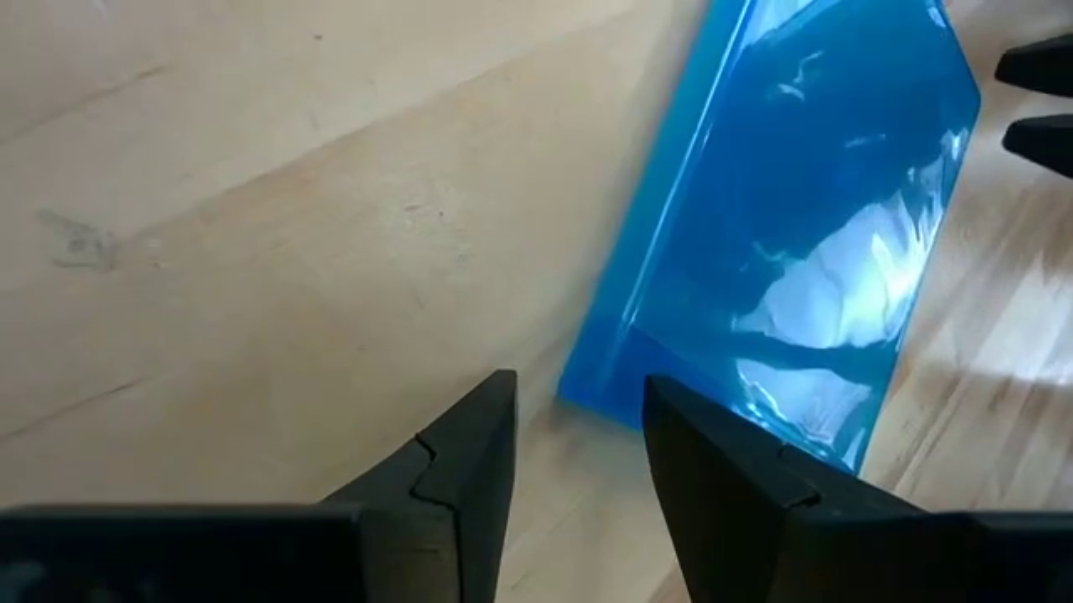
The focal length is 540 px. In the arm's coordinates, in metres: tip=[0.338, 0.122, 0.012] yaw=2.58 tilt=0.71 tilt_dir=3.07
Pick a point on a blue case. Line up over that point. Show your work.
Blue case: at (765, 270)
Going straight down, the gripper lands at: (559, 393)
Gap right in the image ≈ 0.066 m
Gap up in the image ≈ 0.028 m
Image right, in the arm's axes = (cos(yaw), sin(yaw)) = (cos(2.58), sin(2.58)) = (-0.846, 0.533)
Image up, in the arm's axes = (-sin(yaw), cos(yaw)) = (-0.533, -0.846)
Move = gap right × image right + gap up × image up = 0.066 × (-0.846, 0.533) + 0.028 × (-0.533, -0.846) = (-0.071, 0.011) m
Goal = tip + move = (0.338, 0.122) + (-0.071, 0.011) = (0.267, 0.133) m
Length of the move = √((-0.071)² + 0.011²) = 0.072 m
Lined up to begin with (within 0.02 m)? 0.072 ≥ 0.02, so no
